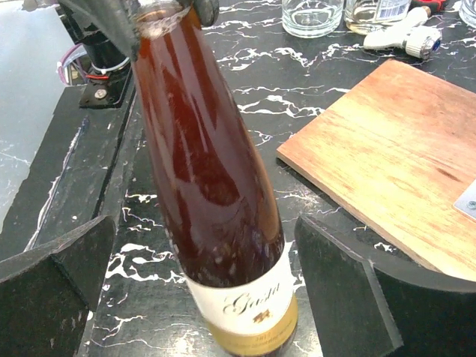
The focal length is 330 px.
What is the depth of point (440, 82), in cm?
39.9
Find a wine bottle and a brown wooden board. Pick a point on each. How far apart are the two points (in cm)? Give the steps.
Wine bottle: pixel (215, 195), depth ≈ 16.5 cm
Brown wooden board: pixel (398, 146), depth ≈ 35.7 cm
Difference across the image ≈ 21.2 cm
Depth difference = 35.7 - 16.5 = 19.2 cm
Total distance = √(difference across the image² + depth difference²) = √(21.2² + 19.2²) = 28.6 cm
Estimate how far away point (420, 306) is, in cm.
6.3
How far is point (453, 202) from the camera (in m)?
0.31
